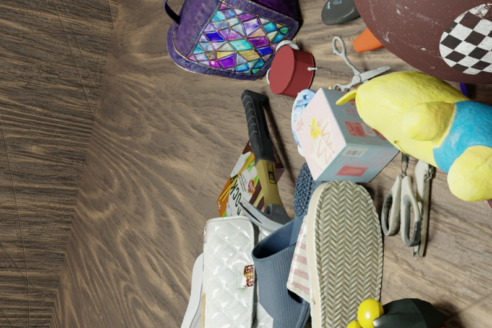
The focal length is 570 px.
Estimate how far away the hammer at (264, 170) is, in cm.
93.8
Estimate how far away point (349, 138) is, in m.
0.697
